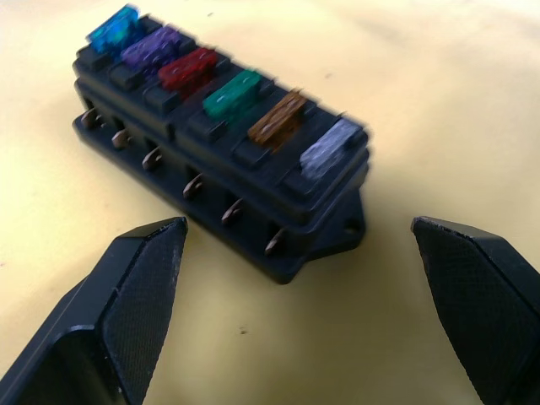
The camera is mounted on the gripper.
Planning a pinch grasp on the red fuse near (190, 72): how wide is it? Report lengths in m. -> I'd estimate 0.011m.
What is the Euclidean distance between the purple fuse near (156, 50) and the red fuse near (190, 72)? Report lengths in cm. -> About 1.7cm.
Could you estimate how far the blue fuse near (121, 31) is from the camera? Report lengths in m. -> 0.110m from the camera.
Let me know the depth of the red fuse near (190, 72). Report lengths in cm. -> Estimated at 10.0cm.
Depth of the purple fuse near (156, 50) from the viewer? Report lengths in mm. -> 106mm, roughly.
